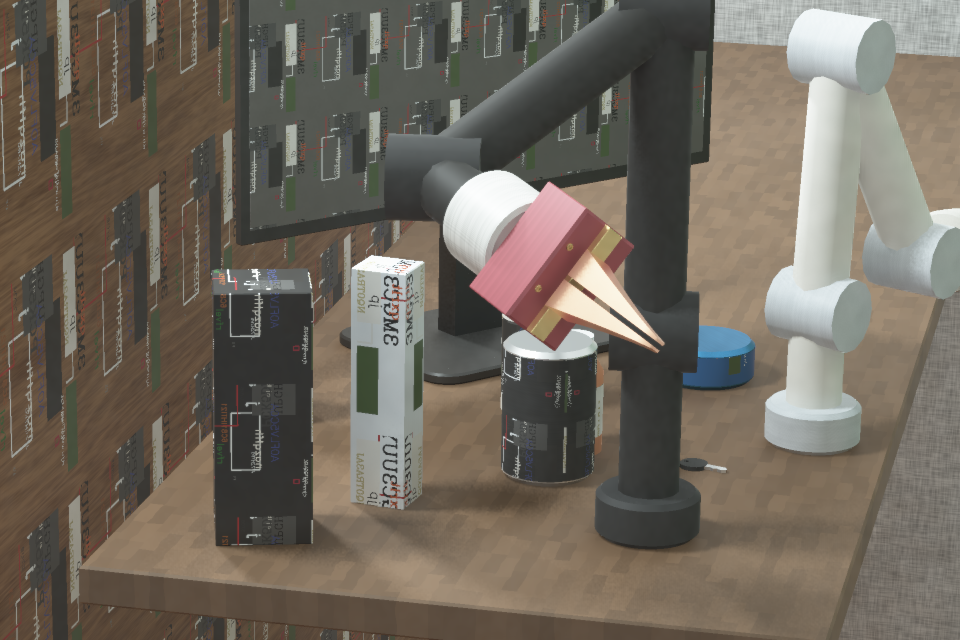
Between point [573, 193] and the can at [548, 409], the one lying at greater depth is point [573, 193].
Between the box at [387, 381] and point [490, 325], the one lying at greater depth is point [490, 325].
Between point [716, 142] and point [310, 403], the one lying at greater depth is point [716, 142].
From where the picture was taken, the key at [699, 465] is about 2.51 m away.
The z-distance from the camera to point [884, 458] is 2.55 m.
